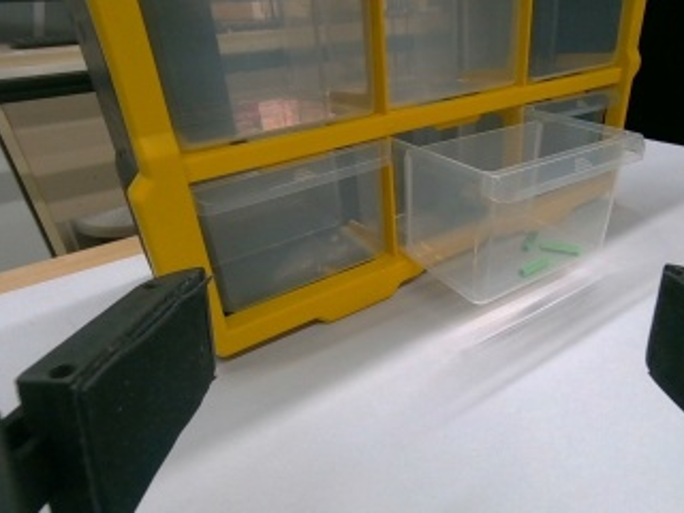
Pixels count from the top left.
[INFO] estimated depth of the surface at (620,144) (cm): 24.7
[INFO] the surface at (317,334) range from camera (cm): 28.9
[INFO] depth at the surface at (627,274) (cm): 31.0
[INFO] the surface at (488,325) range from camera (cm): 27.8
